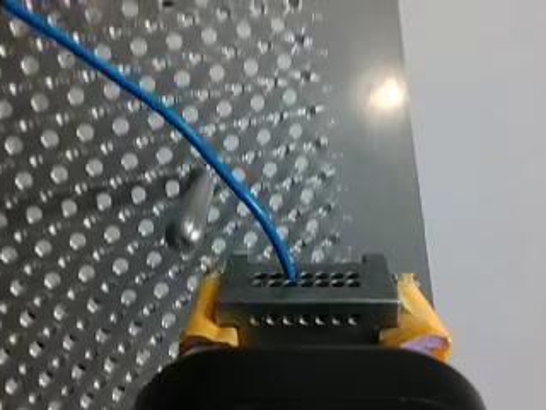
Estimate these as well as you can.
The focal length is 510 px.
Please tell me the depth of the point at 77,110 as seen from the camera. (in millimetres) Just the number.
300

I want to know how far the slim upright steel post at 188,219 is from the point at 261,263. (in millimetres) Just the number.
45

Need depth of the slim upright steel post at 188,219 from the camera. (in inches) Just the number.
6.5

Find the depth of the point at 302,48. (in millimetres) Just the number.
304

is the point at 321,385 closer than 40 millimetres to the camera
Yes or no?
No

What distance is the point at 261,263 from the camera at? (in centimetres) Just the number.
12.7

